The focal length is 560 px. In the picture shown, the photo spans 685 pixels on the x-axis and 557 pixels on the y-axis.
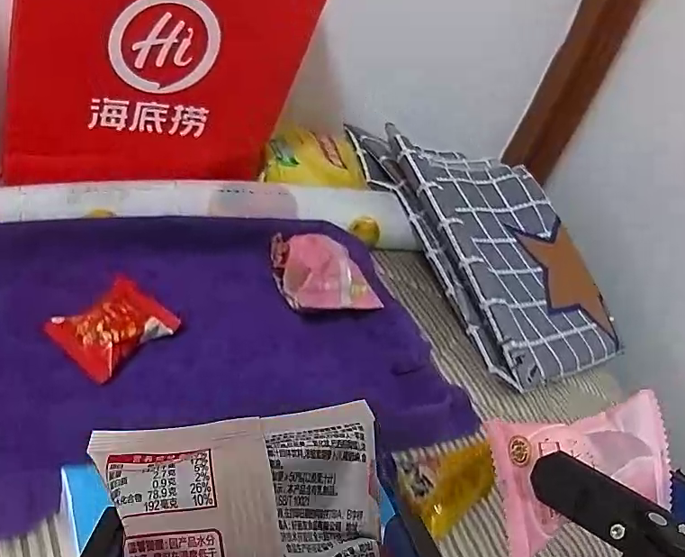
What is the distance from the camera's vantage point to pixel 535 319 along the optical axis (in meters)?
0.537

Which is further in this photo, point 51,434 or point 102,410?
point 102,410

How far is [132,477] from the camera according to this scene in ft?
0.350

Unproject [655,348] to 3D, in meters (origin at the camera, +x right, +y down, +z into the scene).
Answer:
(0.424, 0.073, 0.658)

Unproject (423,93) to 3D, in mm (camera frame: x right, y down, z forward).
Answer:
(109, -241, 689)

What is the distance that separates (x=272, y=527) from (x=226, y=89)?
390 mm

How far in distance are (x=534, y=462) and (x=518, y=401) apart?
0.301 meters

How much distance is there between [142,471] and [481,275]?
16.81 inches

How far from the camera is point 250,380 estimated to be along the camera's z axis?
356mm

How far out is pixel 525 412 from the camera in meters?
0.464

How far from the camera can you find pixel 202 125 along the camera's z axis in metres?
0.438

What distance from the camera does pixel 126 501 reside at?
0.103 m

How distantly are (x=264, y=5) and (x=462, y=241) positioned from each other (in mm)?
269

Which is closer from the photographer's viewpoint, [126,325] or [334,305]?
[126,325]

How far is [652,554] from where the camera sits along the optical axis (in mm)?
126

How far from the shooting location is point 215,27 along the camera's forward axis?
38.6cm

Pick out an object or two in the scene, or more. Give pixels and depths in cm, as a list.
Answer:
- pink wrapped snack [324,274]: 39.7 cm
- rolled sheet [36,207]: 34.9 cm
- red paper bag [162,38]: 37.4 cm
- purple towel [180,389]: 32.6 cm
- red candy packet [112,328]: 31.6 cm
